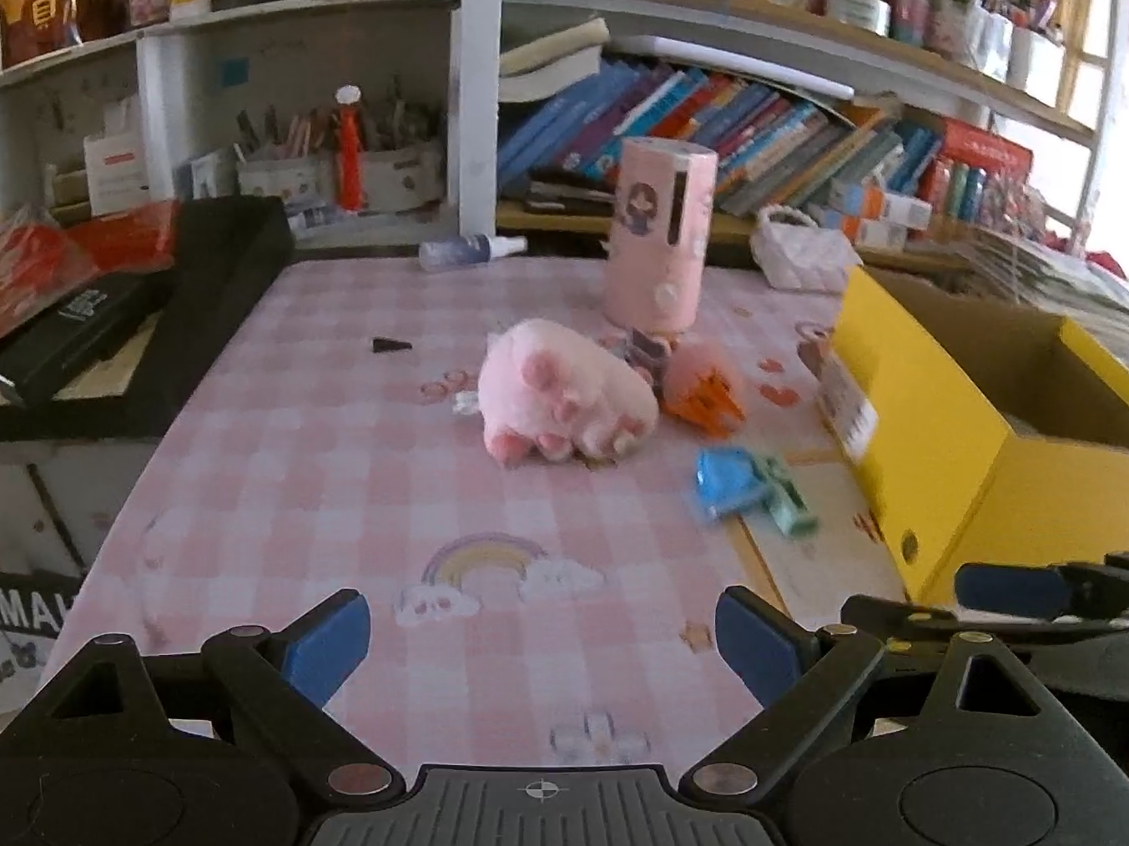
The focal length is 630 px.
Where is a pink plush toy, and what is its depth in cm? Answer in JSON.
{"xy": [553, 392], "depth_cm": 34.2}
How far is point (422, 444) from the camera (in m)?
0.390
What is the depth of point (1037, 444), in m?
0.226
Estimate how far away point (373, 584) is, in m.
0.296
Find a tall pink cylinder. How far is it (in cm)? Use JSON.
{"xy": [665, 184], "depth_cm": 45.6}
